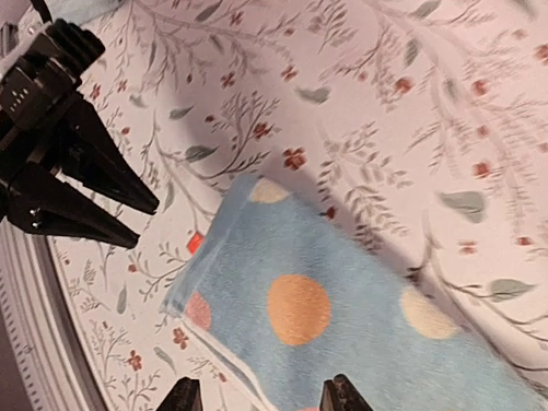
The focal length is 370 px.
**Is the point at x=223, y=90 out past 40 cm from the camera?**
No.

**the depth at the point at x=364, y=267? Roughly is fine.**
About 23 cm from the camera.

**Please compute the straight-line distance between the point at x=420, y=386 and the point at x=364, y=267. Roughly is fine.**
Roughly 9 cm.

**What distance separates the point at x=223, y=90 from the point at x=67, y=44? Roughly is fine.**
Close to 19 cm.

